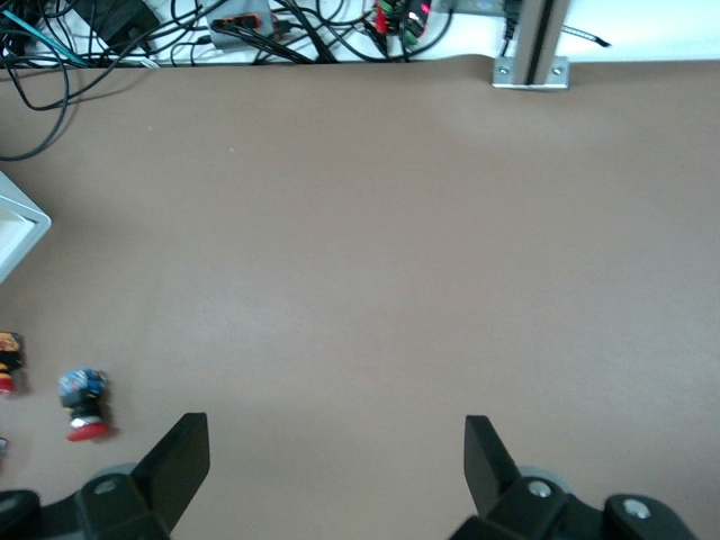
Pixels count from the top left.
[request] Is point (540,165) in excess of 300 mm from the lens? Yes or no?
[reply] yes
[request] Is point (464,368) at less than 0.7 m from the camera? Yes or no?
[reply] yes
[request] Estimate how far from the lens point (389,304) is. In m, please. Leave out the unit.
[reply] 0.472
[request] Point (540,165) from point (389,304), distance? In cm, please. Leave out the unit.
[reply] 22.3
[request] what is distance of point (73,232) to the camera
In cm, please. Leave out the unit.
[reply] 58.6
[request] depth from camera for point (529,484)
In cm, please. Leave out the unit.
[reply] 10.6
